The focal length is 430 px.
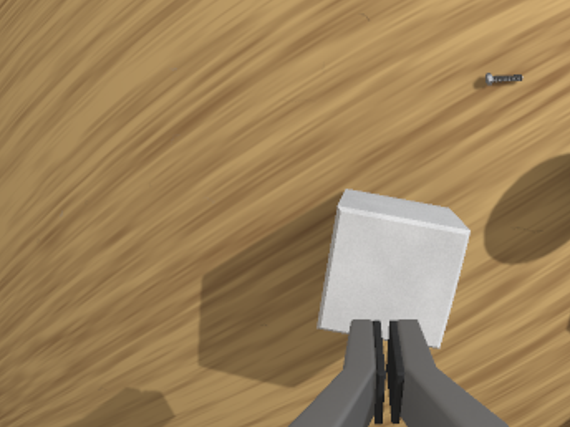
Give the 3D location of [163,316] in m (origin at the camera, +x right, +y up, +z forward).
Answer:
(-0.068, -0.056, 0.226)

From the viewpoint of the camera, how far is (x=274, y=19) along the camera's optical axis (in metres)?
0.185

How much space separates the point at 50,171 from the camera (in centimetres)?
22.5

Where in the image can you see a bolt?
(502, 78)

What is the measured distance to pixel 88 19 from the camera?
0.668 feet

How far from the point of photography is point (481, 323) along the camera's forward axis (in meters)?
0.192

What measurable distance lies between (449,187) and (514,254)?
46mm

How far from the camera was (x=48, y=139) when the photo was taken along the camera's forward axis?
0.221m

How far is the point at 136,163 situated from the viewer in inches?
8.34

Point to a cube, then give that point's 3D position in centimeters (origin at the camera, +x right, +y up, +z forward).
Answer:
(391, 263), at (3.7, -1.8, 14.7)

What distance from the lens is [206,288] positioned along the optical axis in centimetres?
21.7

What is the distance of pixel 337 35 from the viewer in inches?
7.12

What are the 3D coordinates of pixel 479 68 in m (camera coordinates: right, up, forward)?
(0.085, 0.066, 0.170)
